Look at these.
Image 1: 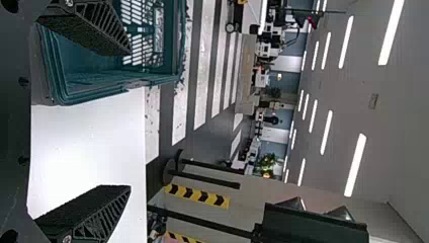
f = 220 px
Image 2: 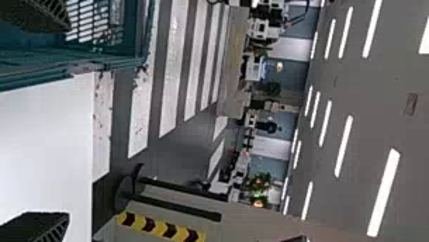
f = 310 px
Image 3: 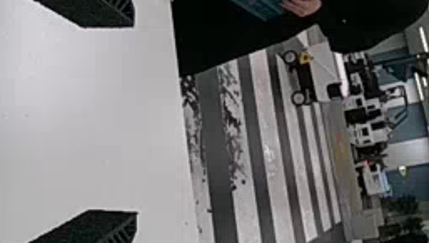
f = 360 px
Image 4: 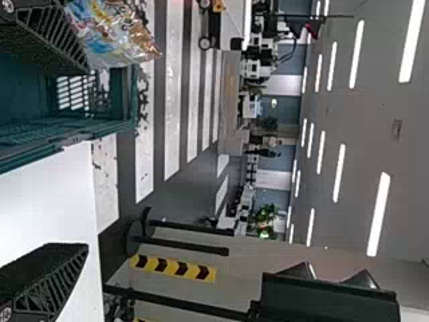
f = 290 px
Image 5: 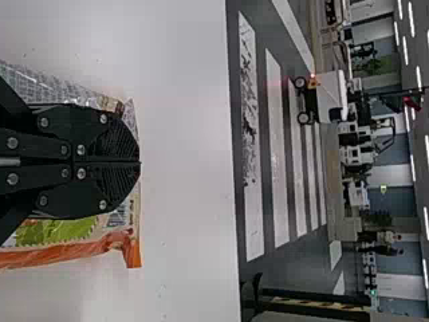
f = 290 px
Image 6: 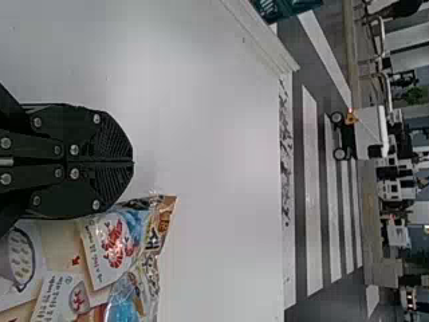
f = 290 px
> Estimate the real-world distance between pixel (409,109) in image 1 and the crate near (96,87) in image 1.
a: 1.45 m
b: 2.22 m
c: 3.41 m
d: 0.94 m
c
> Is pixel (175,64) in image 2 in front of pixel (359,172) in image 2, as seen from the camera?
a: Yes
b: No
a
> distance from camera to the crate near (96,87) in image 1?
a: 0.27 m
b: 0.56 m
a
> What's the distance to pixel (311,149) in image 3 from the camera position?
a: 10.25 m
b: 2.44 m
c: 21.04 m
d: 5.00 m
d
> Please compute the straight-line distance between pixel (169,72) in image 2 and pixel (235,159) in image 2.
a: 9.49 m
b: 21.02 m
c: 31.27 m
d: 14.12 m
a
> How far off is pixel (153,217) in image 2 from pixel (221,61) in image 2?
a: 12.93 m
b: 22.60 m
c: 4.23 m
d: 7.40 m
c
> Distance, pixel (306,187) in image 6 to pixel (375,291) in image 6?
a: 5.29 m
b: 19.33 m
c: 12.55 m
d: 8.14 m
a
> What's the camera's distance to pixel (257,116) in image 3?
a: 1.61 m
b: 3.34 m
b
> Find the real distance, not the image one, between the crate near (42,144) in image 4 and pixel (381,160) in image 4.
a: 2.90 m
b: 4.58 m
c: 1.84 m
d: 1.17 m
b
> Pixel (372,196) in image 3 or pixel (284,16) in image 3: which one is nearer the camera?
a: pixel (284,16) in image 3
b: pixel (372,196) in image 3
a
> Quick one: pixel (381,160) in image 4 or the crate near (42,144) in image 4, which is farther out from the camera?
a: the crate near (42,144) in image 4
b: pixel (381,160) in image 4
b
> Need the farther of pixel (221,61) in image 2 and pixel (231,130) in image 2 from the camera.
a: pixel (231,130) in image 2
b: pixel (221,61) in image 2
a
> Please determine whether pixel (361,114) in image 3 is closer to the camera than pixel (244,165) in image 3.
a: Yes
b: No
b
